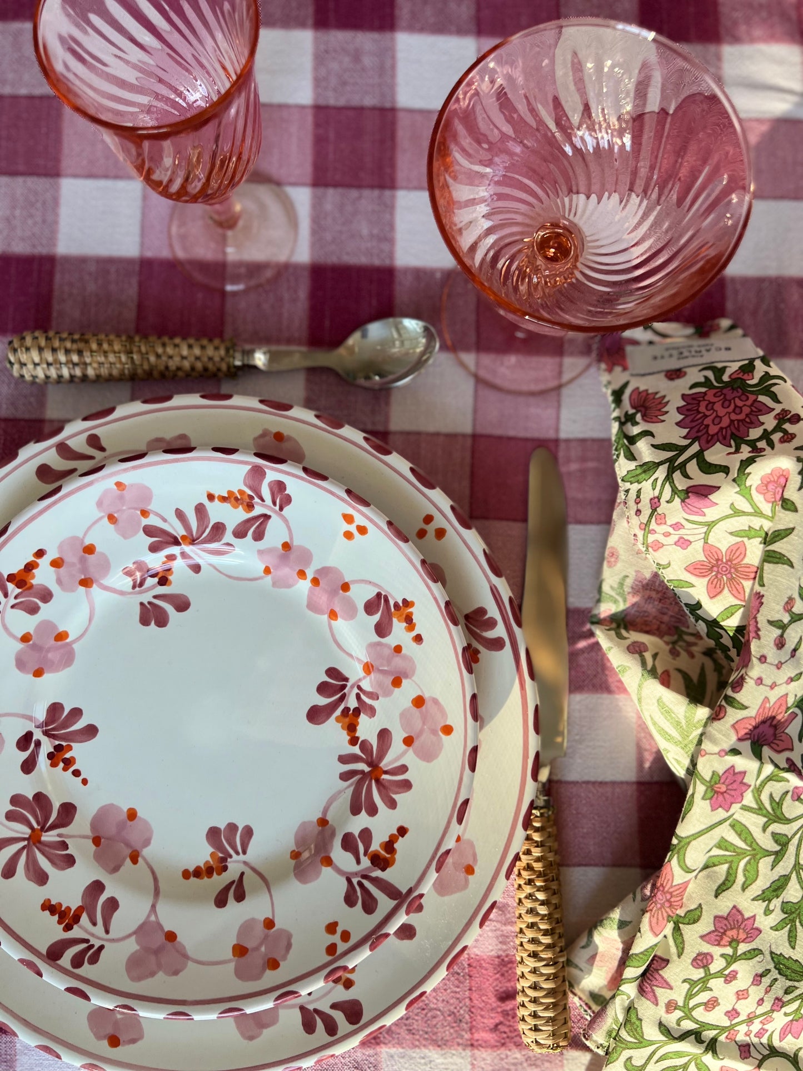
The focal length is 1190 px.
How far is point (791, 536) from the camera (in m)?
0.392
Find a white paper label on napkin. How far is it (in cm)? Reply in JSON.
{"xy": [688, 353], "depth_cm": 44.3}
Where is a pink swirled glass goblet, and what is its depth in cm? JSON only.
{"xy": [589, 175], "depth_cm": 43.2}
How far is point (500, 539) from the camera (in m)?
0.456
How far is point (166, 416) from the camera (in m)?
0.411
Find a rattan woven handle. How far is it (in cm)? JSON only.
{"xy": [542, 939], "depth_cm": 42.1}
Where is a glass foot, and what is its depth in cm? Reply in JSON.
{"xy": [509, 344], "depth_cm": 46.8}
